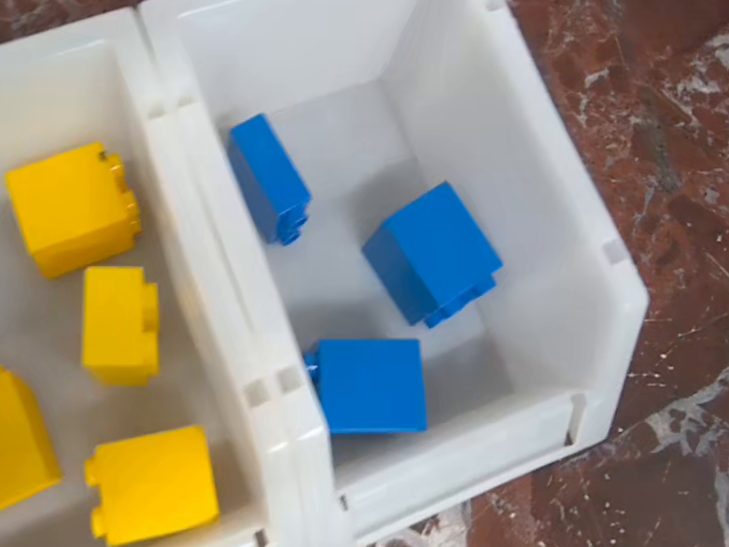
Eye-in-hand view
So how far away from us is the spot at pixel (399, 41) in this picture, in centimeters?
~28.3cm
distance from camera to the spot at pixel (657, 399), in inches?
~11.9in
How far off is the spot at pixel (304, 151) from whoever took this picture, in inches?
~11.3in
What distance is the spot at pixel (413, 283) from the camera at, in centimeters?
~25.7cm
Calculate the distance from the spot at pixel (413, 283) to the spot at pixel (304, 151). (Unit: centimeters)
~7.7cm
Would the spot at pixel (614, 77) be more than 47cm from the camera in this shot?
nope
